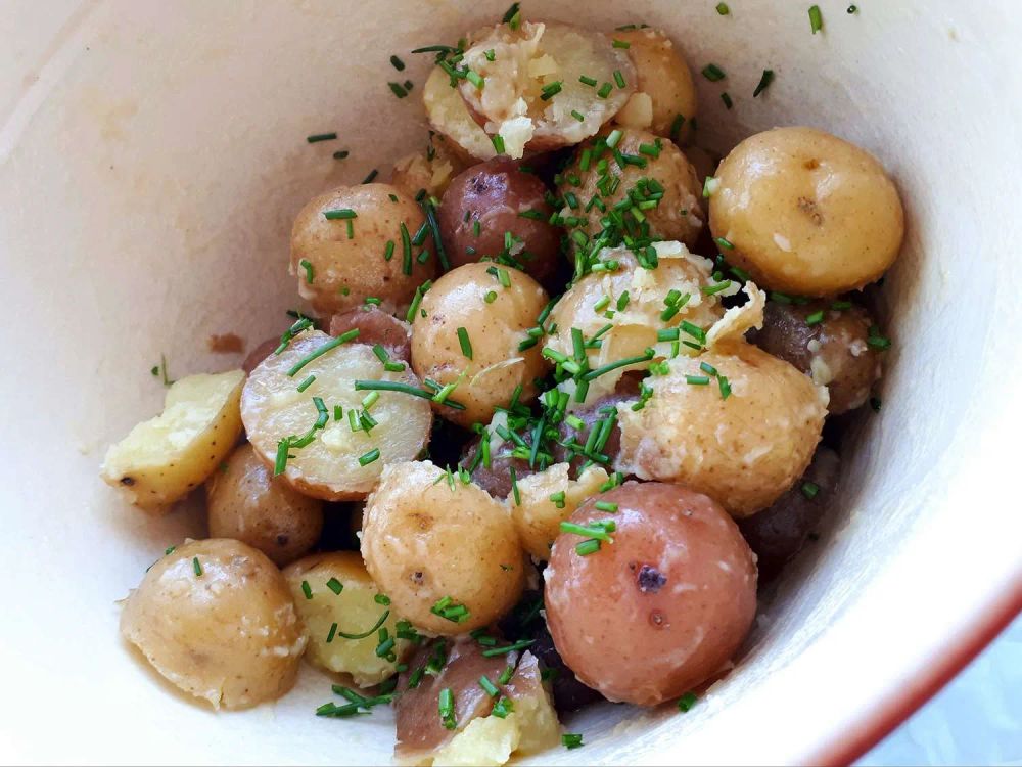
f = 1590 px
Which of the baby potato at x=650, y=592 and the halved potato at x=331, y=439 is the camera farther from?
Answer:
The halved potato
need distance the spot at pixel x=292, y=92 to the yellow potato at x=727, y=429
Answer:
0.143 metres
At what distance from the camera does the yellow potato at x=727, y=429 appear?
Answer:
0.310 metres
Which is further off, the spot at pixel x=292, y=92 or the spot at pixel x=269, y=604?
Answer:
The spot at pixel x=292, y=92
Need depth of the spot at pixel x=490, y=76 from the camera.
Answer:
0.350 metres
Compute the depth of the spot at pixel x=127, y=219 in camera coordinates.
Answer:
0.370 metres
